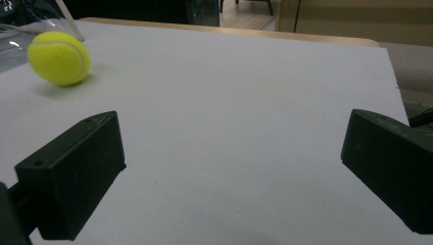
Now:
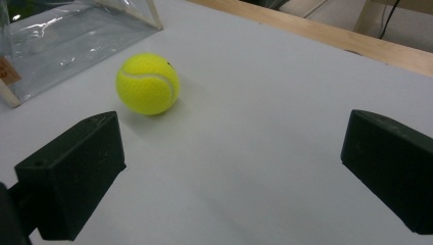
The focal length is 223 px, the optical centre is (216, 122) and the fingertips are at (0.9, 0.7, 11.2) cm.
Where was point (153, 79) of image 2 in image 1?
[61, 45]
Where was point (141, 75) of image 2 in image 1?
[49, 42]
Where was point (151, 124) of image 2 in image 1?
[63, 91]
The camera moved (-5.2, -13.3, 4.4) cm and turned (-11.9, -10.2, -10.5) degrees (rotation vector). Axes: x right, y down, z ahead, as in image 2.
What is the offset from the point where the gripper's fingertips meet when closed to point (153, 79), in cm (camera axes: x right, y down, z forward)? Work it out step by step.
Same point in image 1: (61, 45)
Lens distortion: small
With the camera's turn undone = (61, 45) rotated by (11.9, 10.2, 10.5) degrees = (121, -25)
Shift in y = -25 − 79 = -104 px
Pixels from centre = -25 − 122 = -147 px
Depth = (focal length × move down − pixels from centre × move ahead) ÷ shift = (223 × (-13.3) − (-147) × 4.4) ÷ (-104) = (-2965.9 − (-646.8)) ÷ (-104) = -2319.1 ÷ (-104) = 22.3 cm
Right of the camera = (x − centre x) × depth ÷ focal length = (153 − 216) × 22.3 ÷ 223 = -6.3 cm
Down from the camera = (y − centre y) × depth ÷ focal length = (79 − 122) × 22.3 ÷ 223 = -4.3 cm
From the fingertips = (right, down, depth) − fingertips = (-6.3, -4.3, 22.3) − (0.9, 0.7, 11.2) = (-7.2, -5.0, 11.1) cm
Would the fingertips close on that exact spot? no
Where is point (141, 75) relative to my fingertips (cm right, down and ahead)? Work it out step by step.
Same point in image 1: (49, 42)
Lens distortion: small
With the camera's turn undone = (49, 42) rotated by (11.9, 10.2, 10.5) degrees = (111, -30)
Shift in y = -30 − 75 = -105 px
Pixels from centre = -30 − 122 = -152 px
Depth = (focal length × move down − pixels from centre × move ahead) ÷ shift = (223 × (-13.3) − (-152) × 4.4) ÷ (-105) = (-2965.9 − (-668.8)) ÷ (-105) = -2297.1 ÷ (-105) = 21.9 cm
Right of the camera = (x − centre x) × depth ÷ focal length = (141 − 216) × 21.9 ÷ 223 = -7.4 cm
Down from the camera = (y − centre y) × depth ÷ focal length = (75 − 122) × 21.9 ÷ 223 = -4.6 cm
From the fingertips = (right, down, depth) − fingertips = (-7.4, -4.6, 21.9) − (0.9, 0.7, 11.2) = (-8.3, -5.3, 10.7) cm
Would the fingertips close on that exact spot? no
